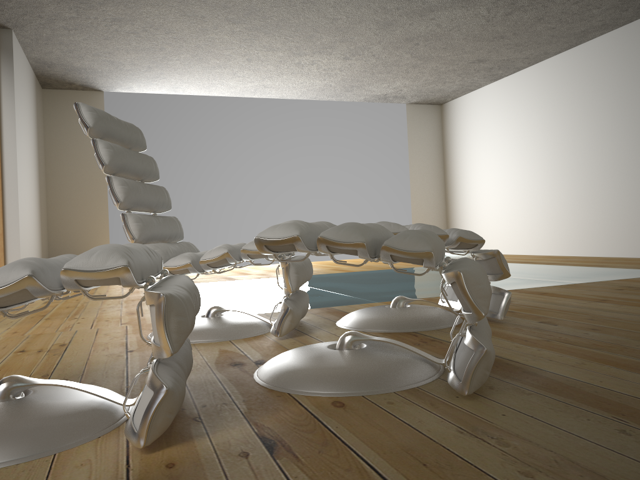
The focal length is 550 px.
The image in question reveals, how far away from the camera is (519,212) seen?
7.47m

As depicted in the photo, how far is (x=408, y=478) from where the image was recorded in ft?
2.90

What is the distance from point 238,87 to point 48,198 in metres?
2.86

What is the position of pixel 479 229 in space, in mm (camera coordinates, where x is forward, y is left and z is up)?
(8335, -2393, -85)

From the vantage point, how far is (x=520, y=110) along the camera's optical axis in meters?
7.38

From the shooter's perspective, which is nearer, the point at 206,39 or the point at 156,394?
the point at 156,394

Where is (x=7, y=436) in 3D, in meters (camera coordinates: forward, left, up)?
(1.06, 0.60, -0.41)

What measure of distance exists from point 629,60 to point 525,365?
543cm

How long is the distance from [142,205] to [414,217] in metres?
6.95

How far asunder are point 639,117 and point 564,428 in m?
5.64

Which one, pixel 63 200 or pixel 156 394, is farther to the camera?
pixel 63 200

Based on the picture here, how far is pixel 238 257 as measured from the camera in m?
2.24

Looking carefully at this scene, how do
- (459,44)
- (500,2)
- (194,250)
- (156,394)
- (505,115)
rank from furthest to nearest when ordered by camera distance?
(505,115)
(459,44)
(500,2)
(194,250)
(156,394)

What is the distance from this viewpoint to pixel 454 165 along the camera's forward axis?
29.1ft

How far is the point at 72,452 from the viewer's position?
3.48ft

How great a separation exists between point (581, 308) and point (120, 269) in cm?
221

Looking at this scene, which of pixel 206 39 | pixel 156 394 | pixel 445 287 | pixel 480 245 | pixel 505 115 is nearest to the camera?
pixel 156 394

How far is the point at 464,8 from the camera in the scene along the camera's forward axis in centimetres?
518

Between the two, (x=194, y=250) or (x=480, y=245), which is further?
(x=194, y=250)

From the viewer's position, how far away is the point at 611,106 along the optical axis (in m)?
6.03

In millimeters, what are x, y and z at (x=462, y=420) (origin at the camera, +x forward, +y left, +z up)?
(1140, -293, -405)

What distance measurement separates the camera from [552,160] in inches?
271

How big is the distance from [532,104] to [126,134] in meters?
6.03
